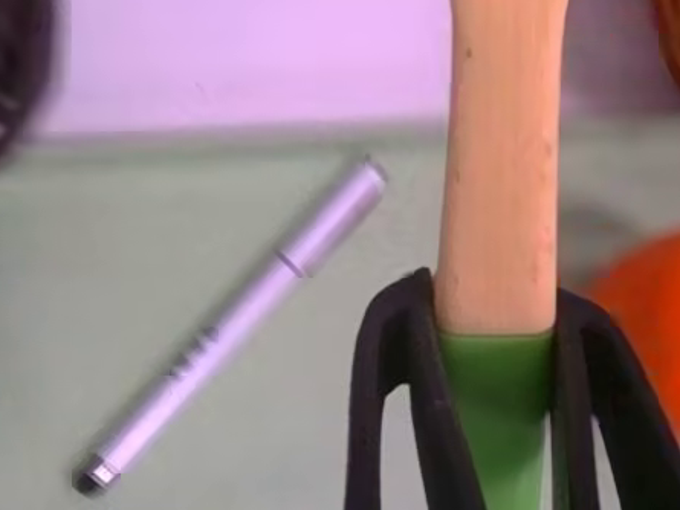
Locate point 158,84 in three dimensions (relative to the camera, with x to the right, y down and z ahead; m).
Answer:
(-0.057, -0.054, 0.326)

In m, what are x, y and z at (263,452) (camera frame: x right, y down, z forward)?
(-0.024, 0.063, 0.311)

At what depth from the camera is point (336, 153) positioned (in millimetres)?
338

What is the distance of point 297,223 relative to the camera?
0.33 meters

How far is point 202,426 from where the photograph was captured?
306 millimetres

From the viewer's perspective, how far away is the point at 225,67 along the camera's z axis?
334 mm

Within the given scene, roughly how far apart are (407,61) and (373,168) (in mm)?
48

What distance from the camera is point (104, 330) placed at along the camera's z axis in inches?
11.93

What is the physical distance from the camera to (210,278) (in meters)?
0.32

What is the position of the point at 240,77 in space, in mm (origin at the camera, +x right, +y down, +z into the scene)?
(-32, -58, 336)

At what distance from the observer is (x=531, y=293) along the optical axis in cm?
10.8

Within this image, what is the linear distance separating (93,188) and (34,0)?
101 mm

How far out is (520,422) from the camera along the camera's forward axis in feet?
0.37

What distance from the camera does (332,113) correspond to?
34.3 centimetres
